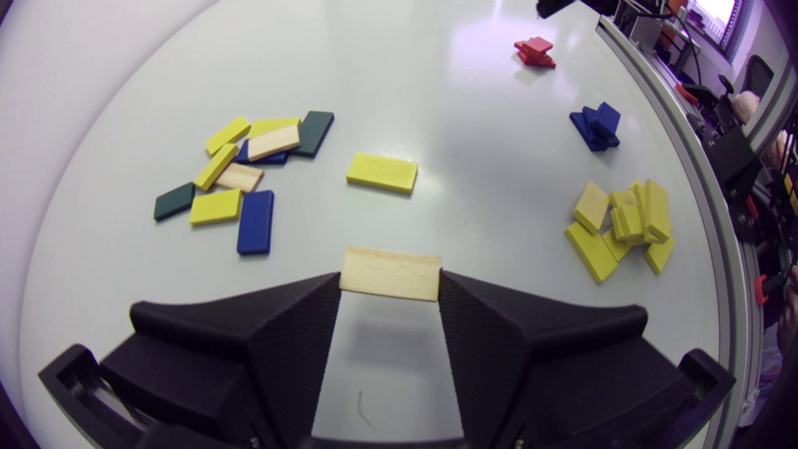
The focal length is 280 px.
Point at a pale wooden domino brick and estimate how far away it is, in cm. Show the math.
Position in the image: (389, 273)
Endpoints: (388, 296), (393, 251)
Apparent span = √((393 − 388)² + (296 − 251)²) = 45 px
Physical span ≈ 2.4 cm
Distance from the camera = focal length × physical span / apparent span = 280 × 2.4 / 45 = 14.9 cm
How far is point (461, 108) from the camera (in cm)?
21.2
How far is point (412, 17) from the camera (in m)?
0.311
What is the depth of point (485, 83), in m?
0.230
